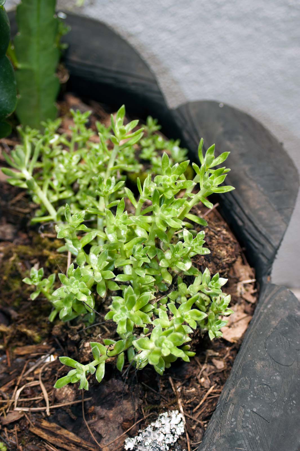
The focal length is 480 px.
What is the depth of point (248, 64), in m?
0.51
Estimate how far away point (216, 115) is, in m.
0.46
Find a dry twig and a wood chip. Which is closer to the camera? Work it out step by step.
Dry twig: pixel (203, 399), depth ≈ 35.3 cm
Wood chip: pixel (236, 324), depth ≈ 39.1 cm
Comparison: 35.3 < 39.1
Answer: dry twig
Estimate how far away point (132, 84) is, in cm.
48.8
